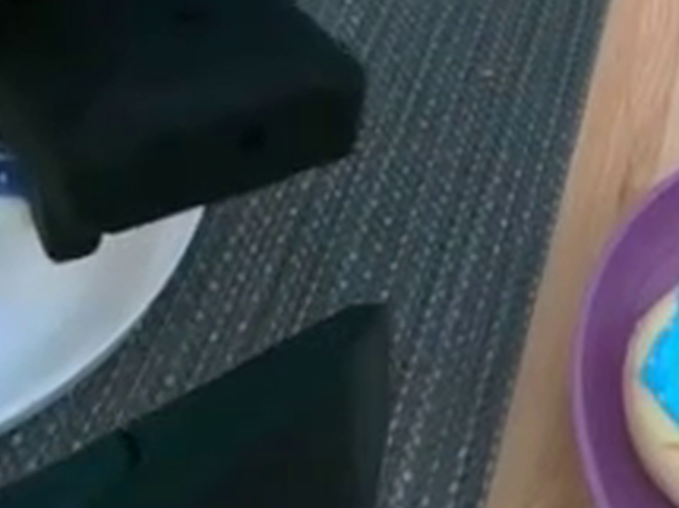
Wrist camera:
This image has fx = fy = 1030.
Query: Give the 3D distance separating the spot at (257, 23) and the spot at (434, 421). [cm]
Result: 13.8cm
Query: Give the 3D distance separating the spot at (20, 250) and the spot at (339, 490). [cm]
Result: 24.5cm
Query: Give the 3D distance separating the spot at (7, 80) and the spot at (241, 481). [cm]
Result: 13.8cm
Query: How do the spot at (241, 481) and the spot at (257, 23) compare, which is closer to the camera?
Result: the spot at (241, 481)
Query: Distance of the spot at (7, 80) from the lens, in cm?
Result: 19.7cm
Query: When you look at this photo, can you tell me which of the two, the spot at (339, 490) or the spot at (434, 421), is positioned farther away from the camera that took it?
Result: the spot at (434, 421)
